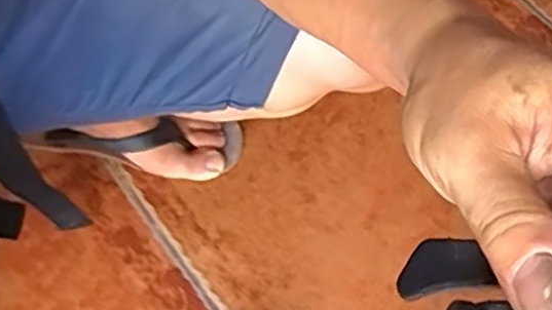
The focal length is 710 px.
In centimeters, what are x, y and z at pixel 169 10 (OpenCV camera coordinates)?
(-6.3, -8.8, 44.7)

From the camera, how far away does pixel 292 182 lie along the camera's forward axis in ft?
2.430

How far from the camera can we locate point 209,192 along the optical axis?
743mm

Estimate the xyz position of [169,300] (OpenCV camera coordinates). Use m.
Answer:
(-0.095, 0.134, 0.702)

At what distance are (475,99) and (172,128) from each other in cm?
55.2

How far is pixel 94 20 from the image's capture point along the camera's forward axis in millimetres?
471

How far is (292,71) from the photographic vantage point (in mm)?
446

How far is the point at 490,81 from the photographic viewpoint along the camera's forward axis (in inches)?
8.28

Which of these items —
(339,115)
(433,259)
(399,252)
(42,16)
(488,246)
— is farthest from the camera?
(339,115)

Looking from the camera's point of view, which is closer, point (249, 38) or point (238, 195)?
point (249, 38)

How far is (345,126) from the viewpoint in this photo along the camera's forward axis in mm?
761

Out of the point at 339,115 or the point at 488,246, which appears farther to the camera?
the point at 339,115

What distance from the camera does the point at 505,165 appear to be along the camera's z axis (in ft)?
0.659

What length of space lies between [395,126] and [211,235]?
22.0 centimetres

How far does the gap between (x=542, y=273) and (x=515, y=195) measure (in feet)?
0.076

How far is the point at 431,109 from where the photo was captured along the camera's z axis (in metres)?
0.220

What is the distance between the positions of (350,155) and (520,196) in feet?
1.836

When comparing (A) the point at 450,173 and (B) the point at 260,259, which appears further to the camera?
(B) the point at 260,259

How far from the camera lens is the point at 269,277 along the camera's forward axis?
2.297ft

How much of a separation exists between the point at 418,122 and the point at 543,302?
69 mm

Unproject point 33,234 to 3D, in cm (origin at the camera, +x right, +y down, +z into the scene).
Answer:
(-22.5, 7.4, 74.0)

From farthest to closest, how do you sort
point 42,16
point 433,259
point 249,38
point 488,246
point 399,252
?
point 399,252 > point 42,16 > point 249,38 > point 433,259 > point 488,246

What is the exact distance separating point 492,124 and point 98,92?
348 mm
